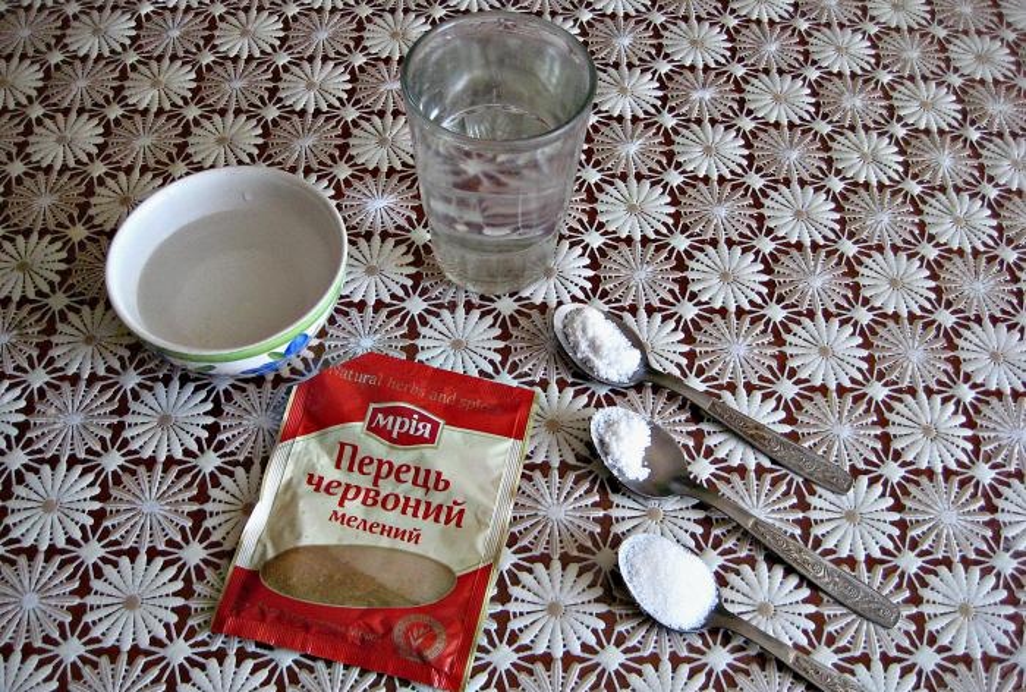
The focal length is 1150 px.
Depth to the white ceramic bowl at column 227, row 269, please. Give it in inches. Roughly 17.9 inches
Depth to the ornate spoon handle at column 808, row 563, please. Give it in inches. Roughly 16.1 inches
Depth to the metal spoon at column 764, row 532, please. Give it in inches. Roughly 16.3 inches
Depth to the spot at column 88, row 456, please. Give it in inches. Roughly 16.9 inches
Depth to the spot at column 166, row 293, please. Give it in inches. Roughly 17.6 inches
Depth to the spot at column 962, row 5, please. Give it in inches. Roughly 22.1 inches
